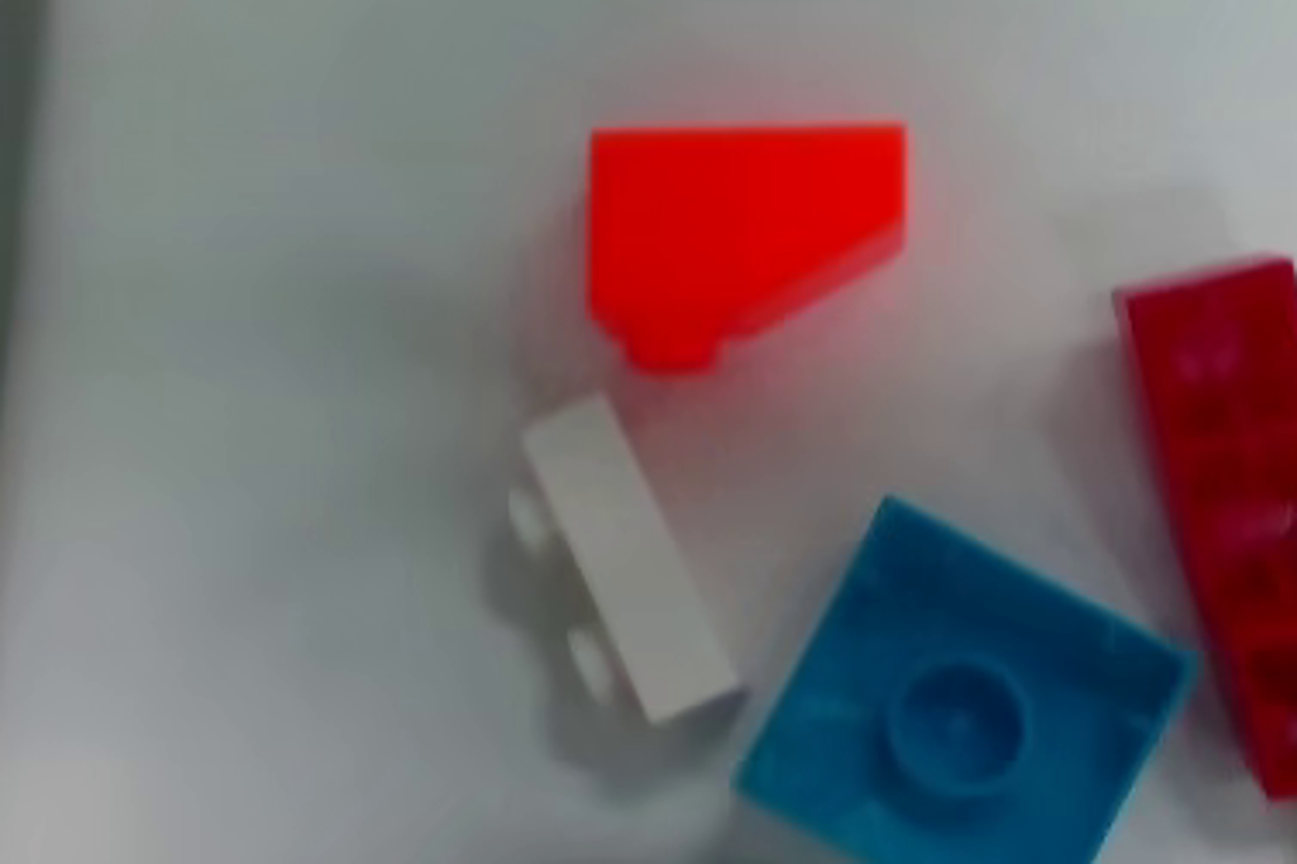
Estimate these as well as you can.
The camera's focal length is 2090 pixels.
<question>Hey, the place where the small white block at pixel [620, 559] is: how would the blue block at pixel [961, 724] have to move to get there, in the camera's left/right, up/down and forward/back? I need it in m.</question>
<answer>0.031 to the left, 0.015 up, 0.004 forward</answer>
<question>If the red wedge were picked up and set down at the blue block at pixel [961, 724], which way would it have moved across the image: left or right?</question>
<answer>right</answer>
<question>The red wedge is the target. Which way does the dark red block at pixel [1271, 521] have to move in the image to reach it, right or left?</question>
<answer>left</answer>
